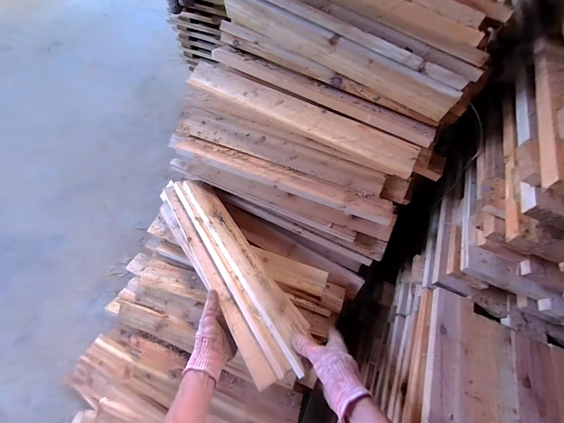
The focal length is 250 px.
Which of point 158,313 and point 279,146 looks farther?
point 158,313

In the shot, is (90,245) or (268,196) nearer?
(268,196)

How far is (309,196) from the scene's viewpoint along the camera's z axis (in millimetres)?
539

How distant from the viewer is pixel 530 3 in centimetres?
63.9

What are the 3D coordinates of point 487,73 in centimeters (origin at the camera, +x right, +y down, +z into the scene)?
(42.8, -28.7, 52.2)

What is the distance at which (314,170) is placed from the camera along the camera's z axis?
57.0 cm

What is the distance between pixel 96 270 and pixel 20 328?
329 mm

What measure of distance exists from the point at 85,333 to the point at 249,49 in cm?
125.8

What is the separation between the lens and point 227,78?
562 millimetres

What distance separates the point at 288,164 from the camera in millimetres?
579

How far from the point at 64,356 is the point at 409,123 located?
144.1cm

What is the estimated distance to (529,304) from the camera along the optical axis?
41.4 centimetres

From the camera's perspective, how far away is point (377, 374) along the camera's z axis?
590 mm

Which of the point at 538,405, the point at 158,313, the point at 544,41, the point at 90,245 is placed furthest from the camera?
the point at 90,245

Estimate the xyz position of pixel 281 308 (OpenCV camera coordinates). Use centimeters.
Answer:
(-0.1, 18.6, 48.5)

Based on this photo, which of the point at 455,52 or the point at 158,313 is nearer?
the point at 455,52

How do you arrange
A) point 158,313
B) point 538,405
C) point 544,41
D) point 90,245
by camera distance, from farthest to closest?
point 90,245, point 158,313, point 544,41, point 538,405

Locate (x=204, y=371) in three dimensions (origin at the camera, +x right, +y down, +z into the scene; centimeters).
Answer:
(-13.0, 26.9, 42.3)

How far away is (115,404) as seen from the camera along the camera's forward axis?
75.4 cm

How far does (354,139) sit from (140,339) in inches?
29.91

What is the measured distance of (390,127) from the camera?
0.49m

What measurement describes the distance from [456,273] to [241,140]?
1.662ft

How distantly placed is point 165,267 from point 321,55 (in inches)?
23.99
